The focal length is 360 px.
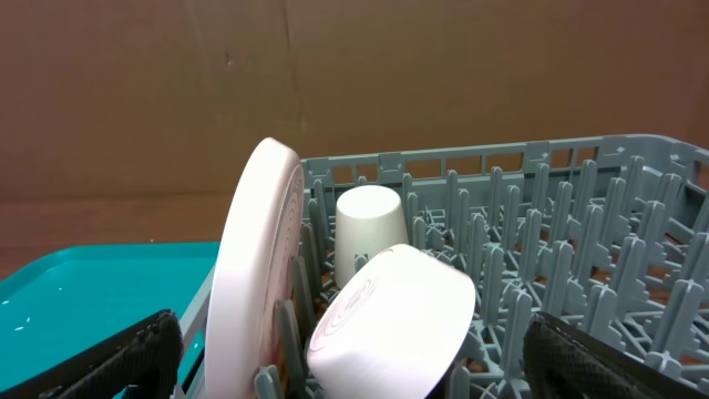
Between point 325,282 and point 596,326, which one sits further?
point 325,282

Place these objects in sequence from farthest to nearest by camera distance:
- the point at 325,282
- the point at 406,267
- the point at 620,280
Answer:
the point at 325,282 > the point at 620,280 > the point at 406,267

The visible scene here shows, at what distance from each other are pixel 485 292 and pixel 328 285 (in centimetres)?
15.9

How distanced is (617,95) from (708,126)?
14.6cm

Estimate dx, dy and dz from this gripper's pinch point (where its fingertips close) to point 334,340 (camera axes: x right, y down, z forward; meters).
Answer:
(-0.009, 0.043, 0.101)

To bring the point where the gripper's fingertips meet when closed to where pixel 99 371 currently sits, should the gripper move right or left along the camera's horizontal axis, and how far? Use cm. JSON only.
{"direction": "left", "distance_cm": 4.6}

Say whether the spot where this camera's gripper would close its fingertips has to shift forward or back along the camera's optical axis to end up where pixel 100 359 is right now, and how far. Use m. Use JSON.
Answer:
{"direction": "back", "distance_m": 0.028}

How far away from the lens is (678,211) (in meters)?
0.42

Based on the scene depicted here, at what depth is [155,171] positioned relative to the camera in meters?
0.67

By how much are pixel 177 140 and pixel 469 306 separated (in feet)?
1.96

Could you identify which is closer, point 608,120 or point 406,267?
point 406,267

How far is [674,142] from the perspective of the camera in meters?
0.41

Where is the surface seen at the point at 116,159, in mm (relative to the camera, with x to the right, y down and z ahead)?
(-438, -73, 665)

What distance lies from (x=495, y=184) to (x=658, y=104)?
31.2 centimetres

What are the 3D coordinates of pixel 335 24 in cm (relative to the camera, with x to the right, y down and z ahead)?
(-2.4, -25.3, 52.2)

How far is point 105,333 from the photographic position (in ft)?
1.18

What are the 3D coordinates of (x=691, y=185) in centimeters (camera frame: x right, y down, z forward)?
(38.8, -1.4, 40.5)

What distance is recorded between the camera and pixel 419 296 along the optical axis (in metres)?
0.19

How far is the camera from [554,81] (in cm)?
52.6

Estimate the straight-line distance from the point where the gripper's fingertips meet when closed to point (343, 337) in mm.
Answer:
106

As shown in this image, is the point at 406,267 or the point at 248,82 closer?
the point at 406,267

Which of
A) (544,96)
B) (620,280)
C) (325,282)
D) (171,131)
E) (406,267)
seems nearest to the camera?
(406,267)

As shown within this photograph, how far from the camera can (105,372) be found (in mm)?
67

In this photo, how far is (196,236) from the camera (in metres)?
0.54

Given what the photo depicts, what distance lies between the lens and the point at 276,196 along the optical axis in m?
0.20

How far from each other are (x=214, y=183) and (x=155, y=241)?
16.4cm

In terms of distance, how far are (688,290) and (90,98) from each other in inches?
31.70
